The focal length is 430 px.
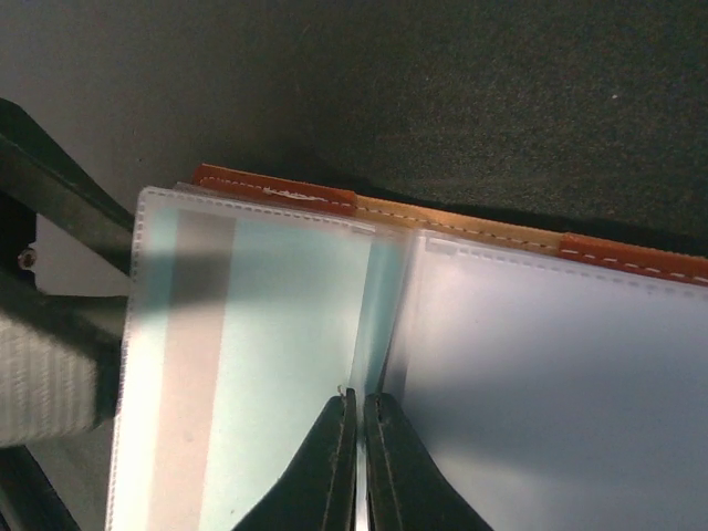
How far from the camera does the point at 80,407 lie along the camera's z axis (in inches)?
2.68

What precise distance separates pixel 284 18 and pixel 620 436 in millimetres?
120

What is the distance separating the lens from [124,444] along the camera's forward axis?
10.2cm

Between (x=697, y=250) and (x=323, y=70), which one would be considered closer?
(x=697, y=250)

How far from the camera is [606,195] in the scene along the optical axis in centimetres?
7.4

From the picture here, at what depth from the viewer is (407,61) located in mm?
94

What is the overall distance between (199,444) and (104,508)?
110mm

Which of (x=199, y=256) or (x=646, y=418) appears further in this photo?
(x=199, y=256)

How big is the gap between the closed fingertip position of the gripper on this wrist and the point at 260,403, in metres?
0.025

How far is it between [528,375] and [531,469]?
0.054 feet

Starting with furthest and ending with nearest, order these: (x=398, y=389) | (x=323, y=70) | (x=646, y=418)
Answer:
(x=323, y=70), (x=398, y=389), (x=646, y=418)

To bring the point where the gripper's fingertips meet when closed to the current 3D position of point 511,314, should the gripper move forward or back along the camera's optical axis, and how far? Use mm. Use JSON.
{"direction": "back", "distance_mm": 20}

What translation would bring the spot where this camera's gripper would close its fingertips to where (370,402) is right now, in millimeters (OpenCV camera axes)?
(1, -6, -9)

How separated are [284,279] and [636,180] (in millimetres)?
69

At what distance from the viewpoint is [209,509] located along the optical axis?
11.1cm

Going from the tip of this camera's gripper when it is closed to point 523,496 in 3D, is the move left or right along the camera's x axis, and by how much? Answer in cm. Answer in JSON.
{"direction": "right", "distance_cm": 2.8}

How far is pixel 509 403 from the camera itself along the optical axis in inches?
2.99

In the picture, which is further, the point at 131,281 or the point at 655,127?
the point at 131,281

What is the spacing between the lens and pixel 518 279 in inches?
2.96

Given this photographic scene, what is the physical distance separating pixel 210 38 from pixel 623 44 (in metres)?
0.111

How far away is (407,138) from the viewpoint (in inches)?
3.74

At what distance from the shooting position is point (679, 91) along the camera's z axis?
68 millimetres

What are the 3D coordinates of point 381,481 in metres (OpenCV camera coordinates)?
(0.005, 0.032, 0.064)

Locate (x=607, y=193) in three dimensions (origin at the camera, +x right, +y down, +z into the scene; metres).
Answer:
(0.044, -0.013, 0.074)

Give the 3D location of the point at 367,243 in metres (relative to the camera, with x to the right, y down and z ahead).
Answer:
(0.004, -0.005, 0.090)

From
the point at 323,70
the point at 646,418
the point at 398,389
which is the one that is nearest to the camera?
the point at 646,418

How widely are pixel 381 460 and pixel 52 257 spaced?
0.194m
